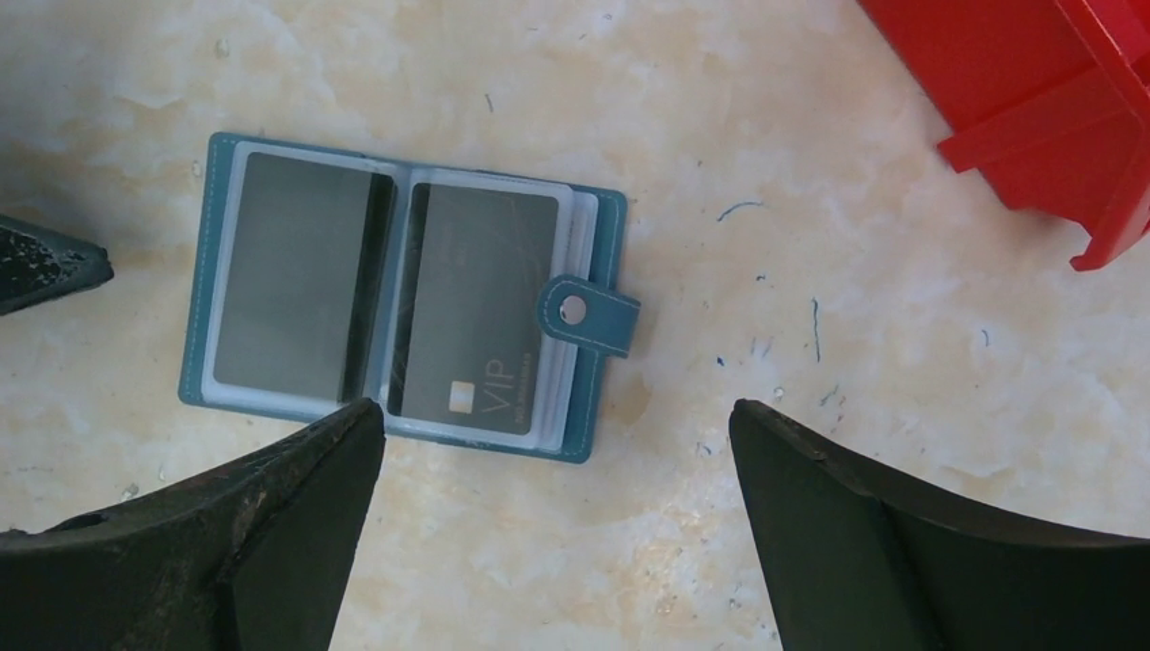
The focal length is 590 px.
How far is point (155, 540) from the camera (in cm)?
6.6
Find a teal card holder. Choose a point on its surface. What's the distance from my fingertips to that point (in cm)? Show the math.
Where the fingertips would meet: pixel (559, 410), depth ≈ 14.9 cm
Teal card holder: pixel (601, 332), depth ≈ 20.0 cm
Ahead = object depth - fingertip depth = 20.0 - 14.9 = 5.1 cm
Right of the fingertips ≈ 1.3 cm
Down from the fingertips ≈ -1.9 cm
Total distance = sqrt(ahead^2 + right^2 + down^2) = sqrt(5.1^2 + 1.3^2 + (-1.9)^2) = 5.6 cm
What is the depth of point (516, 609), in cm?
22.7
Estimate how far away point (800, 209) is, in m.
0.225
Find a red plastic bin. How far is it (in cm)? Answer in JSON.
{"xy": [1028, 67], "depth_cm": 17.4}
